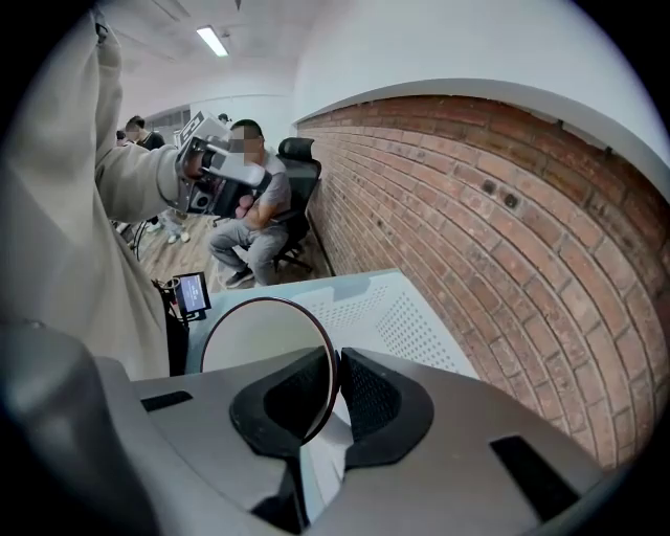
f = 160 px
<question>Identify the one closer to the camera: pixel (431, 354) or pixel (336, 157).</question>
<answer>The nearer one is pixel (431, 354).</answer>
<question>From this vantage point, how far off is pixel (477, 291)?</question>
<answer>It's 36.2cm away.</answer>
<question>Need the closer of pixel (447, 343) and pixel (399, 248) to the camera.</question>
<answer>Pixel (447, 343) is nearer the lens.</answer>
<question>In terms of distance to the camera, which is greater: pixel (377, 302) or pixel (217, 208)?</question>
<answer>Pixel (377, 302) is further.</answer>
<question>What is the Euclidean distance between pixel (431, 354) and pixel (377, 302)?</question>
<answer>It comes to 16.5cm.</answer>
